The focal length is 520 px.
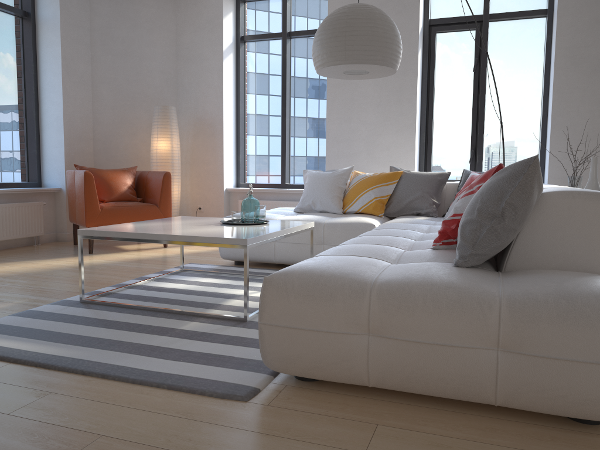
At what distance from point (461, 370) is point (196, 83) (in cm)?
549

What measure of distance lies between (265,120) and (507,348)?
17.7ft

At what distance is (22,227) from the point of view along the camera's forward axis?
5289mm

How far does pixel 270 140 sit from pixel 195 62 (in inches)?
51.5

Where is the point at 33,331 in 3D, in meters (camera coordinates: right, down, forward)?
(-1.28, 0.51, 2.49)

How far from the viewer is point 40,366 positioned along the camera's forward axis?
6.79ft

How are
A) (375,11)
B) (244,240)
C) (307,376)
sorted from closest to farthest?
(307,376)
(244,240)
(375,11)

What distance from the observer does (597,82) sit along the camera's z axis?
4.93 metres

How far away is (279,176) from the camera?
6607mm

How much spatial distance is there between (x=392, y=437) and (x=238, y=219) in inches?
81.3

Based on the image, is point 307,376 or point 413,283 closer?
point 413,283

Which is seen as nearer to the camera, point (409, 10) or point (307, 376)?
point (307, 376)

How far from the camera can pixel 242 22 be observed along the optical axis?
6543mm

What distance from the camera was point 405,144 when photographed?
5582 mm

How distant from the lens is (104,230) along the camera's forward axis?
9.74ft

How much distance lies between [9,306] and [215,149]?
3.69 metres

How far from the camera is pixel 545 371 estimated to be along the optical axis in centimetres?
158

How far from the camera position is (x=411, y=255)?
2.31 m

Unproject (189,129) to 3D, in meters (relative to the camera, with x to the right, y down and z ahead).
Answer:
(-1.37, -1.18, 6.47)

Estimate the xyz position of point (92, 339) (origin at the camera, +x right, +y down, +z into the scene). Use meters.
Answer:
(-0.95, 0.52, 2.38)

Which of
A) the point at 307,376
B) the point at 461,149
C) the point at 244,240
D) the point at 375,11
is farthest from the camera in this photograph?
the point at 461,149

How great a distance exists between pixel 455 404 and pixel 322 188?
3.09 meters

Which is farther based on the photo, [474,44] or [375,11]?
[474,44]
